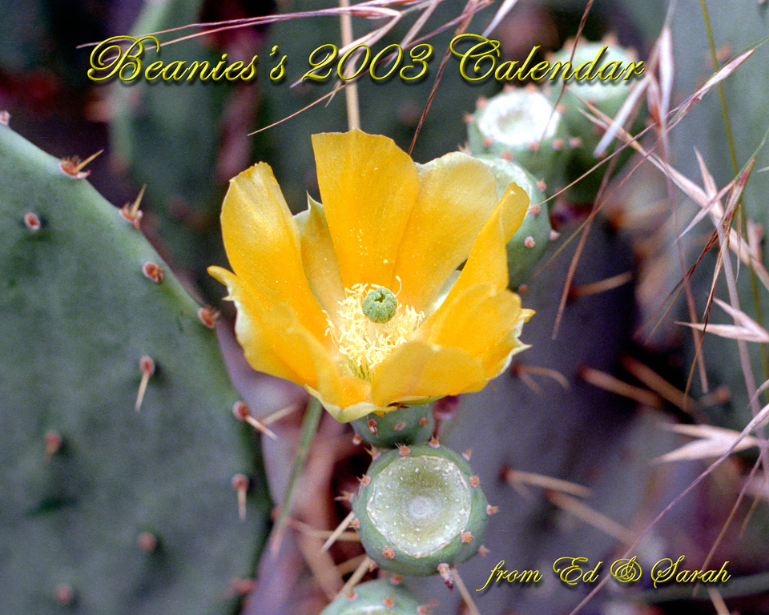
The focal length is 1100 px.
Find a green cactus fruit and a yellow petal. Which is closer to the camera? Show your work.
Green cactus fruit: at (600, 99), depth ~ 27.2 cm
Yellow petal: at (268, 244), depth ~ 22.5 cm
Compare the depths: 22.5 < 27.2
Closer to the camera: yellow petal
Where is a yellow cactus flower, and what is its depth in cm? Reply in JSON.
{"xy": [374, 275], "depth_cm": 24.6}
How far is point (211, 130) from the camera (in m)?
0.32
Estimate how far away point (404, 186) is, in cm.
22.9
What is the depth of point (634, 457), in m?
0.33
